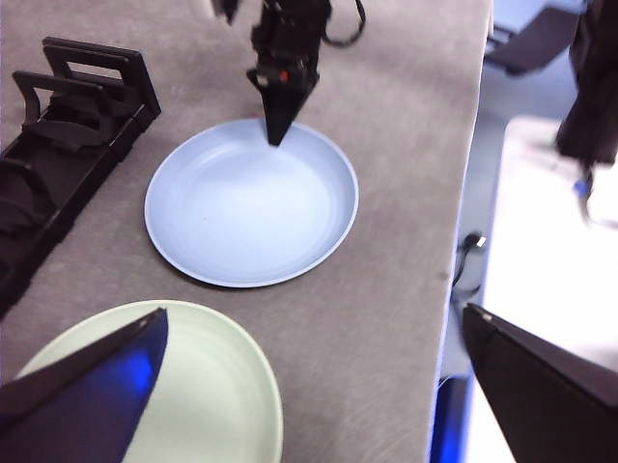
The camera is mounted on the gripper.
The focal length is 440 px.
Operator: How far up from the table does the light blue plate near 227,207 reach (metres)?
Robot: 0.019 m
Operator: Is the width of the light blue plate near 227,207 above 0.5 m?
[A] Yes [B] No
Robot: B
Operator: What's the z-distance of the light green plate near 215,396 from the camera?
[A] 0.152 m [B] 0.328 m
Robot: B
